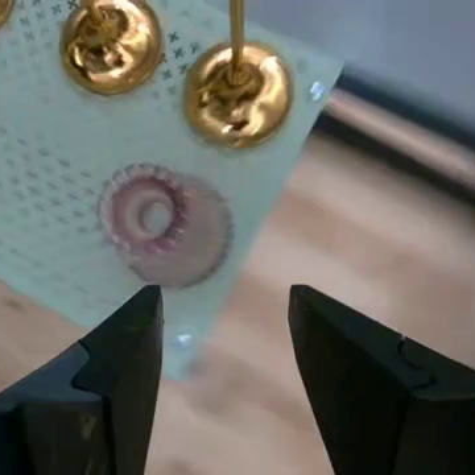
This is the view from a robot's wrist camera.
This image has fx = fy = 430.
Operator: Relative to the gripper's current aim, how far over and up or down is the gold candle stick holder at [239, 85], in millimetres?
Robot: Approximately 14 mm right and 51 mm up.
Operator: Is the gold candle stick holder at [239, 85] beyond where the jaws end up after a 370 mm advance along their pointing direction? Answer yes or no.
Robot: no
